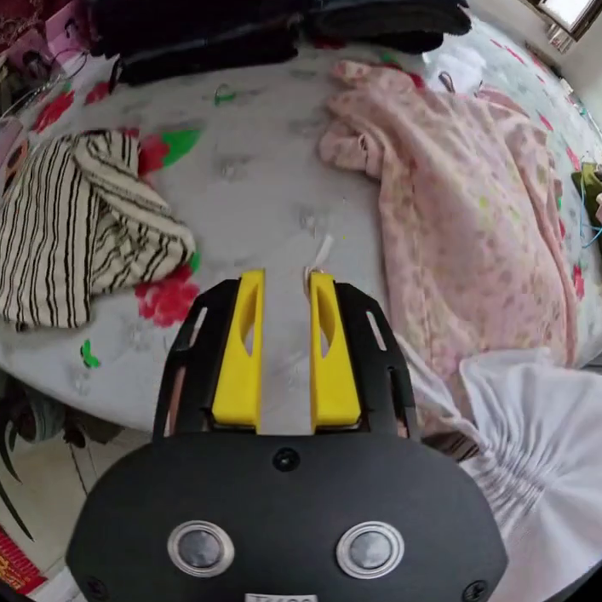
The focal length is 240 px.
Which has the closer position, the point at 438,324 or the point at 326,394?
the point at 326,394

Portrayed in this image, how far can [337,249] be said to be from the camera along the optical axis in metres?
0.289

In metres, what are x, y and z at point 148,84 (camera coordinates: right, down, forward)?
(-0.303, -0.420, 0.285)

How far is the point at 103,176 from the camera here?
0.207 meters

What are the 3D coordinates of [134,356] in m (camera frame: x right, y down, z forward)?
(-0.203, 0.073, 0.249)

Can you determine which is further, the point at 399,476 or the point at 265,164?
the point at 265,164

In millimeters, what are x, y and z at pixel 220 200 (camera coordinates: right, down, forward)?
(-104, -129, 281)

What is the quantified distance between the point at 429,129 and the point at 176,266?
430 mm

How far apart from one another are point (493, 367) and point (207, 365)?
1.181 feet

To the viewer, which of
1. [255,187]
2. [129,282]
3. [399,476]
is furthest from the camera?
[255,187]

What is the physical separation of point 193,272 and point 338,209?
7.89 inches

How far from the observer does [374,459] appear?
0.051 metres

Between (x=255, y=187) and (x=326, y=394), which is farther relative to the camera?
(x=255, y=187)

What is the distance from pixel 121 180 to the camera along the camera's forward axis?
0.727ft

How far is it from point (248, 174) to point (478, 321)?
373 mm

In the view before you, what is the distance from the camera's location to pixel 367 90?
0.290m

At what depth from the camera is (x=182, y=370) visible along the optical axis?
72 millimetres

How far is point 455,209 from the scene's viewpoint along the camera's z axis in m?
0.270

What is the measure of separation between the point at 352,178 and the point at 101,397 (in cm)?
45.7

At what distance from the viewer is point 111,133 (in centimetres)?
22.5

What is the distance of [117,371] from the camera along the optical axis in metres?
0.244

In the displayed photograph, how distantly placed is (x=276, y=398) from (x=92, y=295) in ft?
0.909

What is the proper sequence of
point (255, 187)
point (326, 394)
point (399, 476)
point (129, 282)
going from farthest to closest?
1. point (255, 187)
2. point (129, 282)
3. point (326, 394)
4. point (399, 476)
